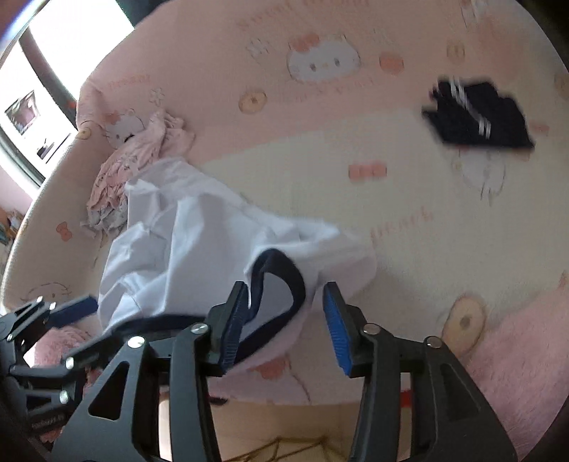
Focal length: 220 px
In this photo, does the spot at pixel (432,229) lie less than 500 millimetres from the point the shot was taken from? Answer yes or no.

Yes

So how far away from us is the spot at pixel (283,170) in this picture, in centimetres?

33.7 centimetres

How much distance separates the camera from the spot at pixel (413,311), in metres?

0.181 metres

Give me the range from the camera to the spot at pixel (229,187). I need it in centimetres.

35.9 centimetres

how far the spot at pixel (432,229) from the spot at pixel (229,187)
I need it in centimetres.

31.2 centimetres

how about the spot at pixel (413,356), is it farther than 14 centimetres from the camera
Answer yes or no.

No

